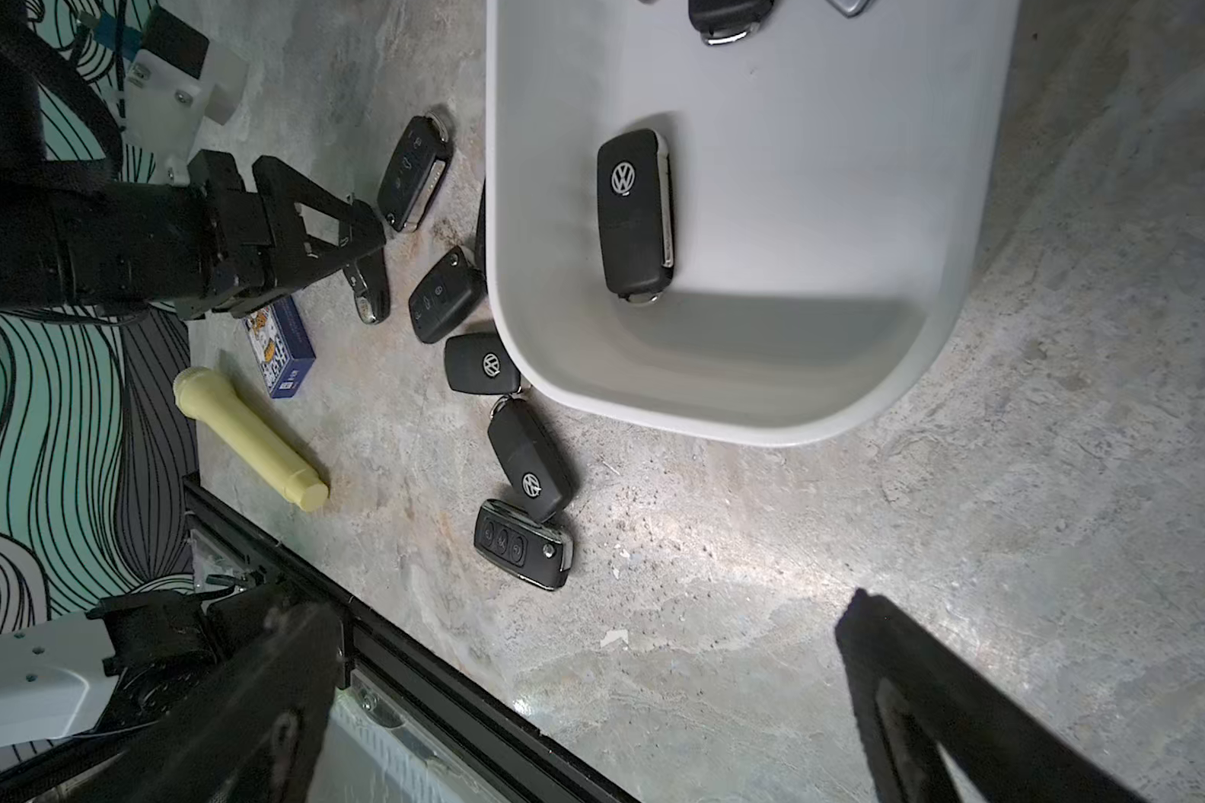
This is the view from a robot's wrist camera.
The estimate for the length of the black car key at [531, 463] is 7 cm.
